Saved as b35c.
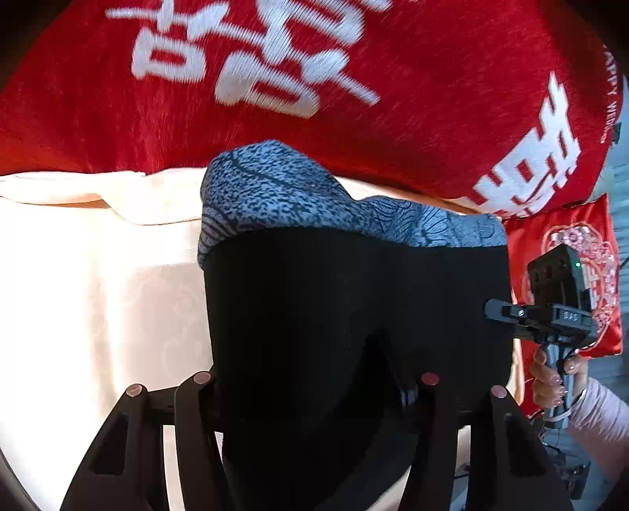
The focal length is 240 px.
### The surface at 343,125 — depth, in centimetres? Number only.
15.6

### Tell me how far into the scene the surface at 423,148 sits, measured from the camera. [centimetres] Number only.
17.9

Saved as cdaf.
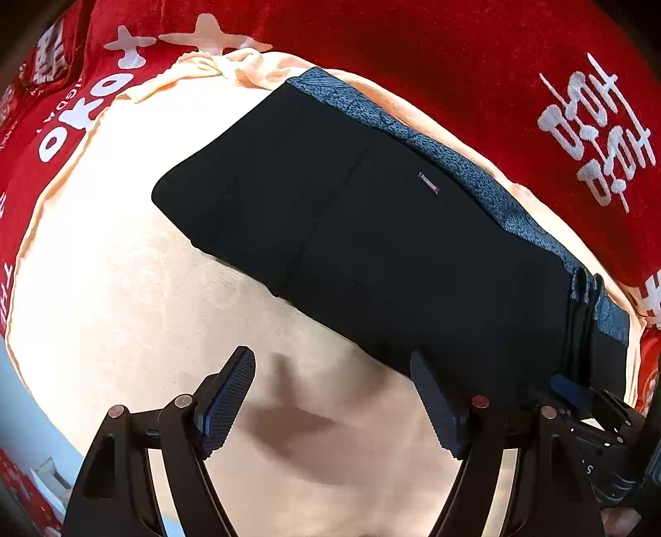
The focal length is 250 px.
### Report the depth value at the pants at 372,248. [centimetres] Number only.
17.6

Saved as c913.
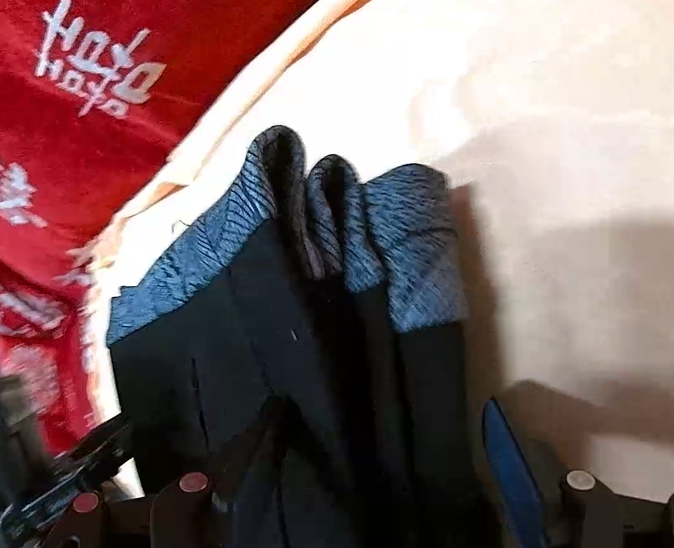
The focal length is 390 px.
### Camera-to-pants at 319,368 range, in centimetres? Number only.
11.1

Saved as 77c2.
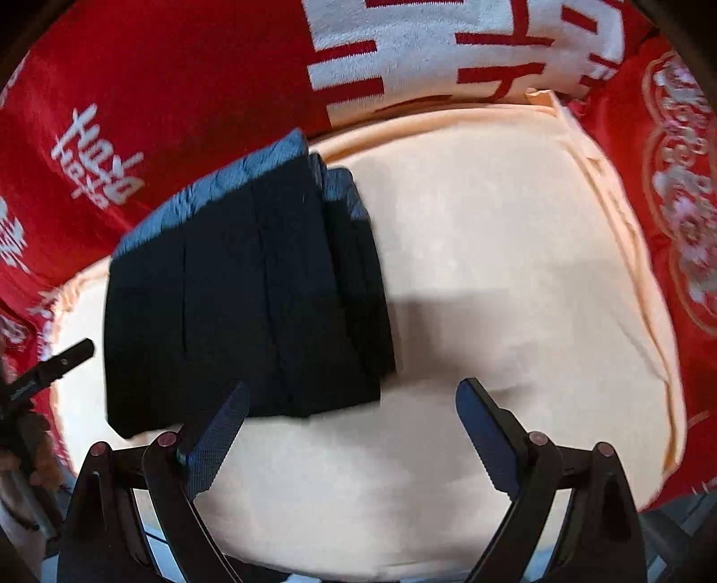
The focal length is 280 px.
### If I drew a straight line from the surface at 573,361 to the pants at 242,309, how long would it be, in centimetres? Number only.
25.5

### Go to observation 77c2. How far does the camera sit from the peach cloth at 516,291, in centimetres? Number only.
18.4

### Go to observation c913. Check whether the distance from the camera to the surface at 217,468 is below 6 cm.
no

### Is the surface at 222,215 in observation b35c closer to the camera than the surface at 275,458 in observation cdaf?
yes

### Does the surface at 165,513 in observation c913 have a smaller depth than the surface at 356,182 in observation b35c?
yes

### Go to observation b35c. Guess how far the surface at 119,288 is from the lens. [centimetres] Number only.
14.4

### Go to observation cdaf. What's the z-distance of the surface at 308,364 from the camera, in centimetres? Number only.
15.8

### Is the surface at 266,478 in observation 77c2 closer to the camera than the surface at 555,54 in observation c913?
no

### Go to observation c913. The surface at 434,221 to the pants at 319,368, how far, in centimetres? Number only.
5.9

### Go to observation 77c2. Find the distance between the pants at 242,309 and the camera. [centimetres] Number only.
17.1

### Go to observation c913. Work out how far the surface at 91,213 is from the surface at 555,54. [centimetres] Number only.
60.9

